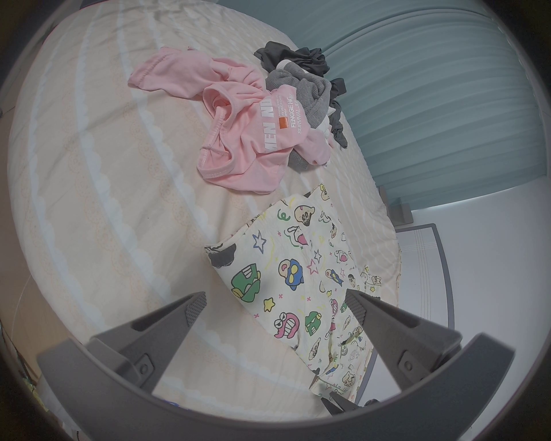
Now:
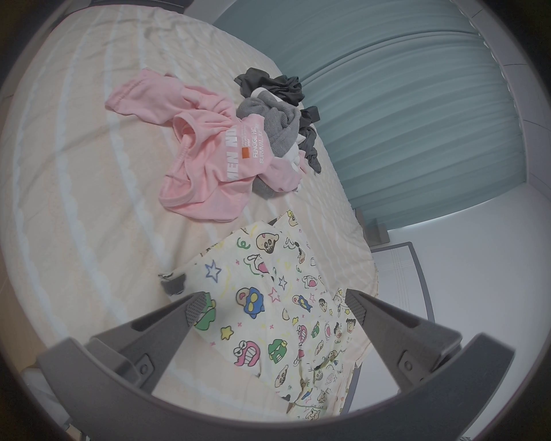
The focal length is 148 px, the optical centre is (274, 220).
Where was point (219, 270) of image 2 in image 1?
[264, 240]
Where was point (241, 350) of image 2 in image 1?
[281, 321]
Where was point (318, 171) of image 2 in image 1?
[345, 146]
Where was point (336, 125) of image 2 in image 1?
[357, 99]
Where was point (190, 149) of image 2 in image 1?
[226, 121]
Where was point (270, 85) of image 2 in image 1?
[293, 57]
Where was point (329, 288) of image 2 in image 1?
[357, 264]
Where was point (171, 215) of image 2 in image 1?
[211, 187]
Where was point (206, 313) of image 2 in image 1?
[252, 284]
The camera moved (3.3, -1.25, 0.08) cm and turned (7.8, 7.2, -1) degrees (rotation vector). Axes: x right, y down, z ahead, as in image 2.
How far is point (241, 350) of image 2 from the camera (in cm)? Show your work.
Same point in image 1: (281, 321)
Lens distortion: too large to triangulate
Depth by eye ~ 17.3 cm
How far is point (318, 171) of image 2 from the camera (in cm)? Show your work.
Same point in image 1: (345, 146)
Lens distortion: too large to triangulate
Depth by eye ~ 62.8 cm
